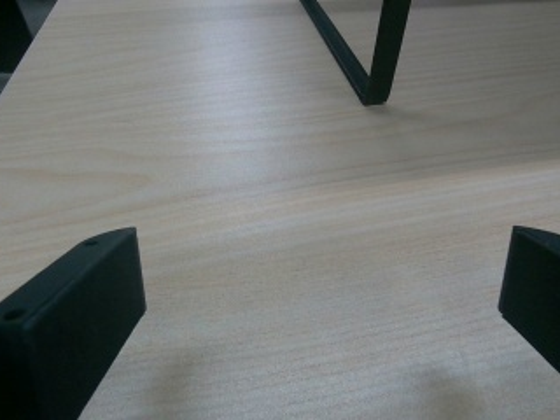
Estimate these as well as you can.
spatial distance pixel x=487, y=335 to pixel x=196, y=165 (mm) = 172
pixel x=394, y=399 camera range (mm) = 136
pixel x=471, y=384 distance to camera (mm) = 140
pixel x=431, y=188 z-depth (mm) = 213
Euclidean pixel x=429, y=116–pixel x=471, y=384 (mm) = 183
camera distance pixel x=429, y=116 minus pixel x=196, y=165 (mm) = 36
